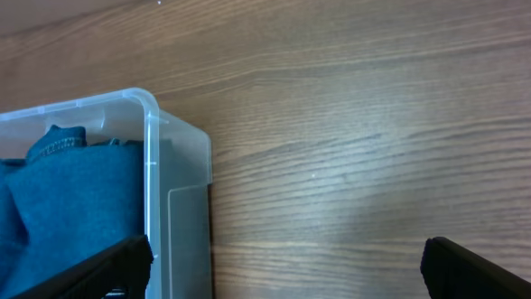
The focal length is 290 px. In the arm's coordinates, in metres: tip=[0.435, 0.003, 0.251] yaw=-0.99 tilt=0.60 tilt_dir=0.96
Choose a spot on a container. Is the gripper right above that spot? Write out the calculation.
Container: at (119, 114)
Going straight down, the gripper lands at: (340, 200)
Error right in the image ≈ -0.223 m
Error up in the image ≈ 0.091 m
Image right, in the arm's axes = (cos(yaw), sin(yaw)) = (cos(-0.99), sin(-0.99)) = (0.549, -0.836)
Image up, in the arm's axes = (-sin(yaw), cos(yaw)) = (0.836, 0.549)
Move = error right × image right + error up × image up = -0.223 × (0.549, -0.836) + 0.091 × (0.836, 0.549) = (-0.046, 0.236) m
Goal = tip + move = (0.435, 0.003) + (-0.046, 0.236) = (0.389, 0.239) m
Distance to move = √((-0.046)² + 0.236²) = 0.240 m
Lined up (within 0.02 m)? 0.240 ≥ 0.02, so no
